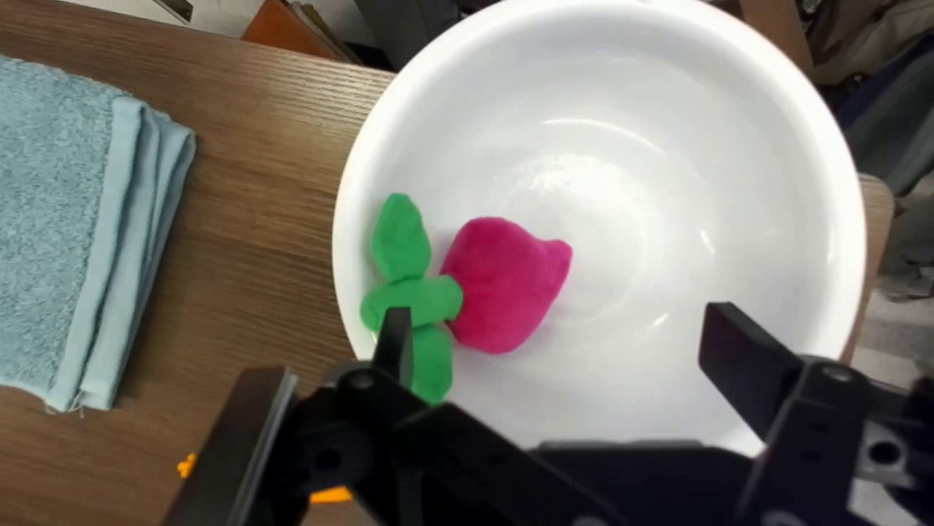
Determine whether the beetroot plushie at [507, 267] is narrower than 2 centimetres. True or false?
False.

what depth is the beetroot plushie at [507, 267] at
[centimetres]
The beetroot plushie at [507, 267] sits about 24.0 centimetres away.

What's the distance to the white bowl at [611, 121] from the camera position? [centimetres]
Roughly 26.8 centimetres.

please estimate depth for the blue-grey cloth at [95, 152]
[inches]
11.2 inches or so.

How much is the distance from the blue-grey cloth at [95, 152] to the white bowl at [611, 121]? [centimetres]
Around 27.0 centimetres.

